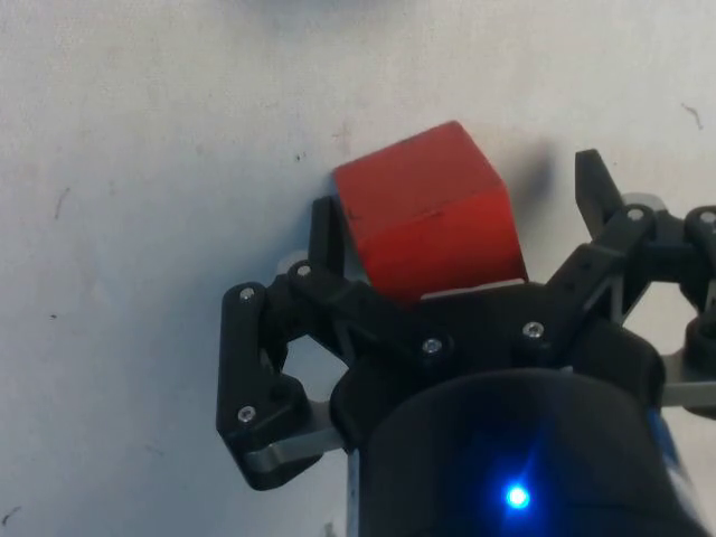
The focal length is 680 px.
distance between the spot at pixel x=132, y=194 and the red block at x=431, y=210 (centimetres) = 10.5
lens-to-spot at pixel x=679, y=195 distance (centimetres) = 27.3
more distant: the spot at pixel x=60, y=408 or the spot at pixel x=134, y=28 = spot at pixel x=60, y=408
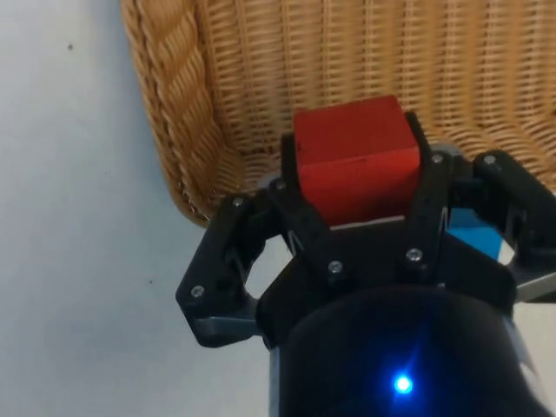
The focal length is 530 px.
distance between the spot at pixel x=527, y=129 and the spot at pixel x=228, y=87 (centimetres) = 19.9
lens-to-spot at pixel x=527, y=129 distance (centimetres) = 35.4
